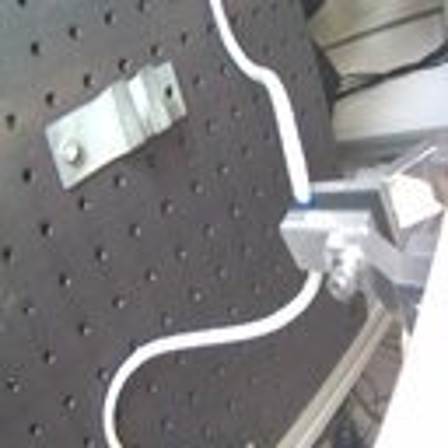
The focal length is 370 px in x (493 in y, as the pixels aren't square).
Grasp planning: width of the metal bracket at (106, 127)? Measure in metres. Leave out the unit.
0.034
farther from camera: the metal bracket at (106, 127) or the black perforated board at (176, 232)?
black perforated board
